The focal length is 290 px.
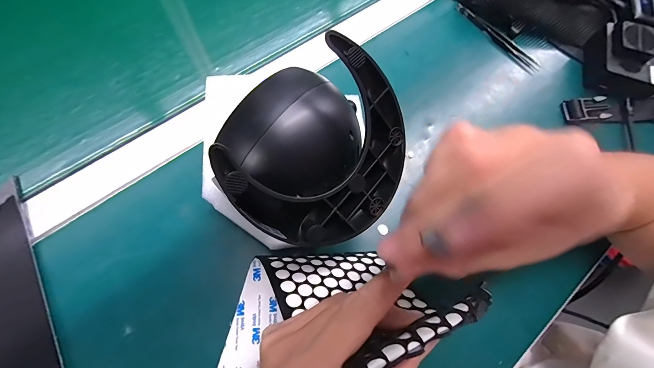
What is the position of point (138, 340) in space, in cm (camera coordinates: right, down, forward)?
(-15.7, 13.0, 24.3)

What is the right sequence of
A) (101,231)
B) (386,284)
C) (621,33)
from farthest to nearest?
(621,33), (101,231), (386,284)

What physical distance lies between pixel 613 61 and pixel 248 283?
0.465m

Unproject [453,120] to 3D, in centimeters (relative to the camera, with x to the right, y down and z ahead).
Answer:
(14.3, -7.2, 33.1)

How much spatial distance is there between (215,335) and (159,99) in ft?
0.826

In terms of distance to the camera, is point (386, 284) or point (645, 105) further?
point (645, 105)

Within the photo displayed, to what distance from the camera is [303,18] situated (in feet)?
1.222

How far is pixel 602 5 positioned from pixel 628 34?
0.296ft

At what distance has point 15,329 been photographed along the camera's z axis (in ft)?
0.758

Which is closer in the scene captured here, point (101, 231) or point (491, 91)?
point (101, 231)

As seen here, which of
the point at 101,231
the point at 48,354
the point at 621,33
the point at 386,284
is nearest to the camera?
the point at 386,284

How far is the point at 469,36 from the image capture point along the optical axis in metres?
0.380

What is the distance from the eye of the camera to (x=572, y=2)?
383 millimetres

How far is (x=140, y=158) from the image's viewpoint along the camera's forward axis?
0.938 feet

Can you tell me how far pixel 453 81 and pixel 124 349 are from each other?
42.5cm

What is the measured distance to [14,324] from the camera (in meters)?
0.233

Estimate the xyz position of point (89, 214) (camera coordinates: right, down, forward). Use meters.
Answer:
(-0.223, 0.029, 0.274)

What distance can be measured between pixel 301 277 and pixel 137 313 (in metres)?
0.156

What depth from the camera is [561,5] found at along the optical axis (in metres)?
0.380

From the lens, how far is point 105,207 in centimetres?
27.7

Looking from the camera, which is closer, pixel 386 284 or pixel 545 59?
pixel 386 284

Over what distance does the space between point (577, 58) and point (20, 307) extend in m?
0.647

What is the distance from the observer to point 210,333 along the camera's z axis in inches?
10.05
